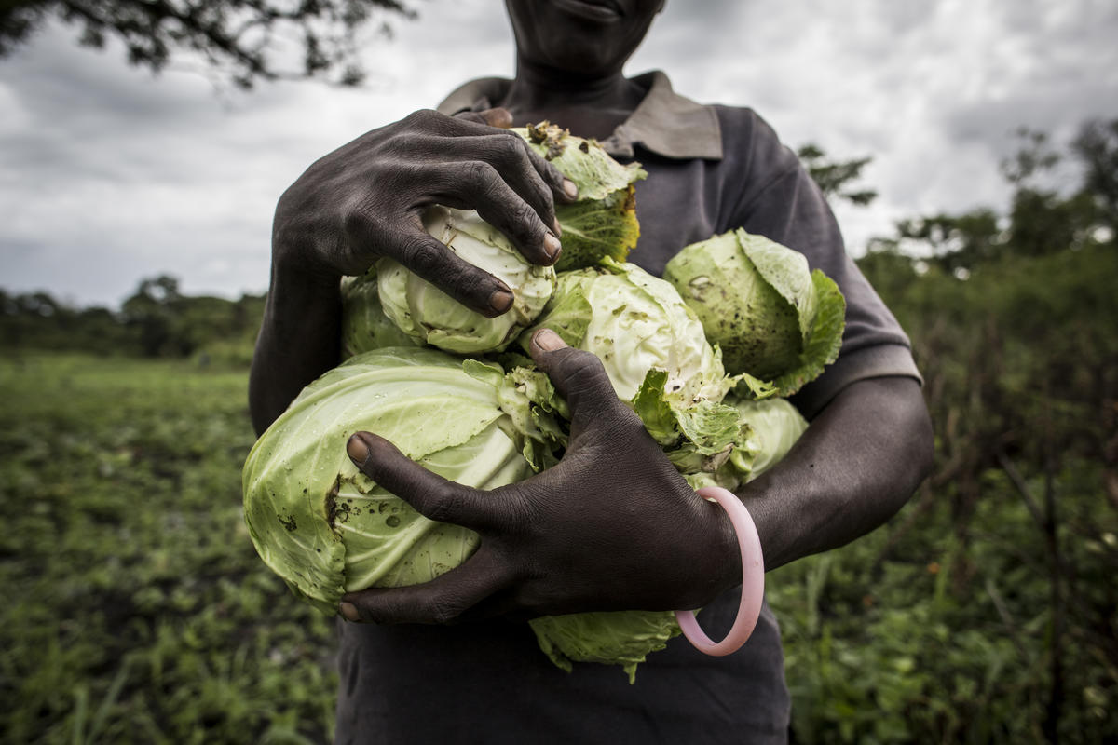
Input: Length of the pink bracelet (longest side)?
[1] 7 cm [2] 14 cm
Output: 1
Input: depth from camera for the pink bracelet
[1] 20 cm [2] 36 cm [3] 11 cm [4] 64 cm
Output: 2
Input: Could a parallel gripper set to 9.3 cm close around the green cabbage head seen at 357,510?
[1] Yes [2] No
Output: 2
